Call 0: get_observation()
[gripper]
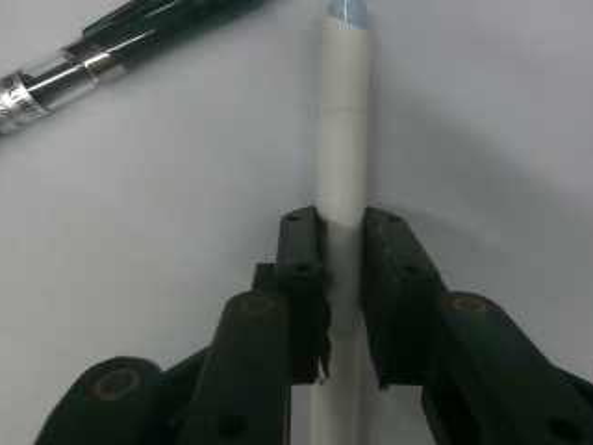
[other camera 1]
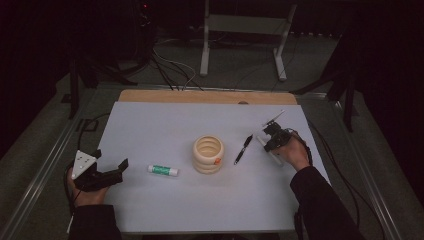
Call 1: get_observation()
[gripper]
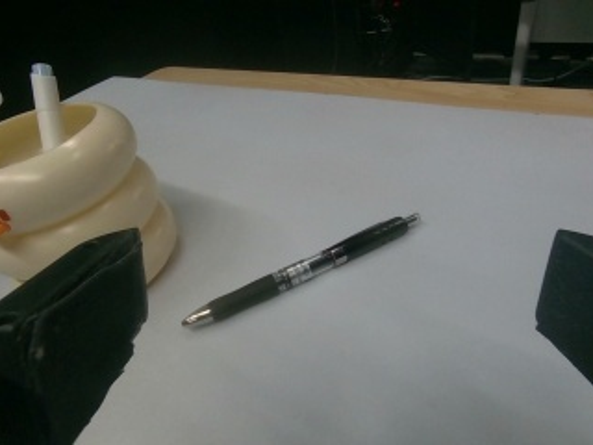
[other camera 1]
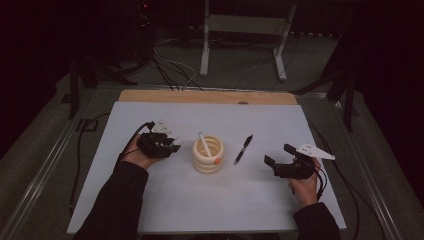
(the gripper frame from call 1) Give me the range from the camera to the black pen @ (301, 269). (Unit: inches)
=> 8.9 inches
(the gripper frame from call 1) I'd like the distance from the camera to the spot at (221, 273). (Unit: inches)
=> 9.8 inches
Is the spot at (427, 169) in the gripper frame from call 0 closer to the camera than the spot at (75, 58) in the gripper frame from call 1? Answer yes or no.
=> Yes
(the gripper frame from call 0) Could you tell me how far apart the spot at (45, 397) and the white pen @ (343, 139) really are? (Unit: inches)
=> 4.2 inches
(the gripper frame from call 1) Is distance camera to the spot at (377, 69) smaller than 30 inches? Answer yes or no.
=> No
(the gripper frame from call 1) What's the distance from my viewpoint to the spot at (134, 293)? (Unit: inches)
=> 3.0 inches
